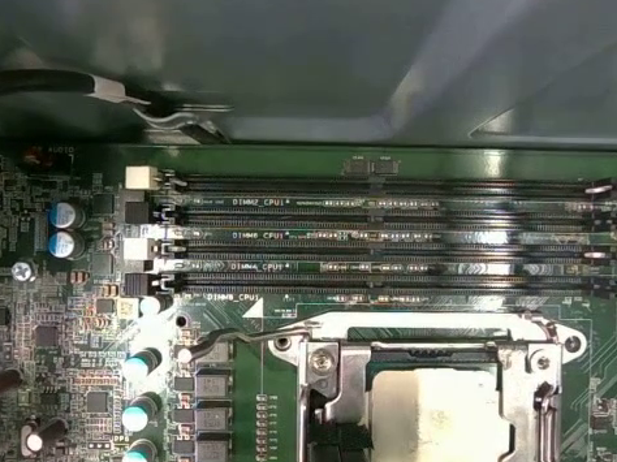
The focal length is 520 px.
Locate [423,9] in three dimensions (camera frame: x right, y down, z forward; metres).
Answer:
(0.019, -0.036, 0.084)

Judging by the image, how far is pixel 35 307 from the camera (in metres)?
0.164

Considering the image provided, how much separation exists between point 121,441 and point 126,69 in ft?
0.383

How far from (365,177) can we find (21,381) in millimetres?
129

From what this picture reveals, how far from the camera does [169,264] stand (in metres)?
0.158

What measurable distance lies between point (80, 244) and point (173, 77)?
0.070 m

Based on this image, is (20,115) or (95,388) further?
(95,388)

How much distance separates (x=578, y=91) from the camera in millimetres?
116

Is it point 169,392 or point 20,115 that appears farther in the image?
point 169,392

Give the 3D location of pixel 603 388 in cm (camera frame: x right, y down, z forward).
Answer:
(9.9, 5.3, 16.9)

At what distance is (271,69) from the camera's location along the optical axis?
0.376ft

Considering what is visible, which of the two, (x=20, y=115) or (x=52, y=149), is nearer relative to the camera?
(x=20, y=115)

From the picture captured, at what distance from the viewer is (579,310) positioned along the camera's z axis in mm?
169

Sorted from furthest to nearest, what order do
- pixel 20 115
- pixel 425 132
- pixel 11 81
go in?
1. pixel 425 132
2. pixel 20 115
3. pixel 11 81

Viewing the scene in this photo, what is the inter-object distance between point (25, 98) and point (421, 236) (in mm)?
118

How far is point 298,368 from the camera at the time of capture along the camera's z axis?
16.3cm

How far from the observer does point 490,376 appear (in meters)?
0.160

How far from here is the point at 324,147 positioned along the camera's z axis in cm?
16.8

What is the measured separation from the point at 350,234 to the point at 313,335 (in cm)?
3.4

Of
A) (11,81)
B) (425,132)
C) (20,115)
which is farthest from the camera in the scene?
(425,132)

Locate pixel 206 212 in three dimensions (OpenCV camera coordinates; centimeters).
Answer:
(-3.3, -0.6, 16.4)

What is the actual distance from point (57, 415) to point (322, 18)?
0.148 meters

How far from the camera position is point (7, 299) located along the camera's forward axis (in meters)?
0.164
